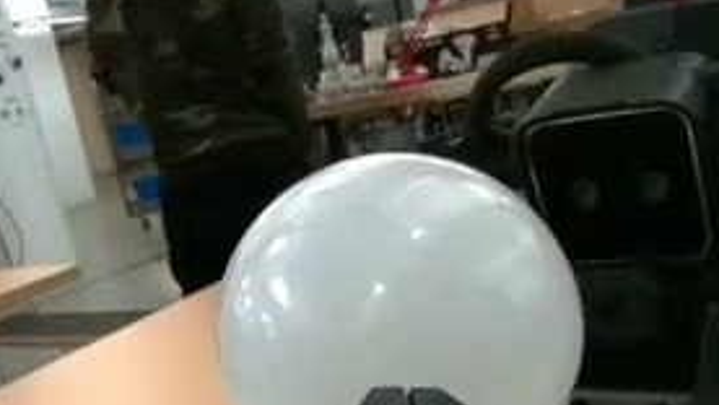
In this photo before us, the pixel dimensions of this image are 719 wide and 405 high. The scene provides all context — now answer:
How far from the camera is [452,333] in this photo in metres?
0.131

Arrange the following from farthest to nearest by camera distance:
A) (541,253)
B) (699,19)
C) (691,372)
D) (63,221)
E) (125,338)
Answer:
(63,221)
(125,338)
(699,19)
(691,372)
(541,253)

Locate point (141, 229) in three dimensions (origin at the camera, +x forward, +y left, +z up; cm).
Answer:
(563.0, 147.3, -18.9)

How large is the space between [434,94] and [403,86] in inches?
5.48

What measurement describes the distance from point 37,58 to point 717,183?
5695mm

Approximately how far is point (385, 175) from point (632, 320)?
10.5 cm

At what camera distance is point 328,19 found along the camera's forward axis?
2.868 metres

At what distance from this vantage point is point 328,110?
2604 millimetres

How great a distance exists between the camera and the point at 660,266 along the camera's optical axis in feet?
0.731

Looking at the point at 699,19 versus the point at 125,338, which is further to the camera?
the point at 125,338

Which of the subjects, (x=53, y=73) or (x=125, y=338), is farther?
(x=53, y=73)

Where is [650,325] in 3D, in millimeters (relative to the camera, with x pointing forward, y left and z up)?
(217, -75, -32)

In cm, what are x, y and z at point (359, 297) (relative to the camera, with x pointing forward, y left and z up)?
(13.3, 0.0, -1.5)

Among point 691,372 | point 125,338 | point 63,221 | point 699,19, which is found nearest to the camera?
point 691,372

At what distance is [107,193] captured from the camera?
5.714 m

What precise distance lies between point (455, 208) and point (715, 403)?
7.5 cm

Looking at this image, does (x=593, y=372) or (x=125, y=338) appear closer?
(x=593, y=372)

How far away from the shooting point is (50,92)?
5466 millimetres

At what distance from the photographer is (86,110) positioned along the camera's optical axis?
5.826m

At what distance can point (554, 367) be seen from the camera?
13.5 cm

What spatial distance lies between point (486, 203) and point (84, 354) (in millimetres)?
1102

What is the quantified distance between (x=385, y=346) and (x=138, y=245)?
5.654m

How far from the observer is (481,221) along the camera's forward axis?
138mm
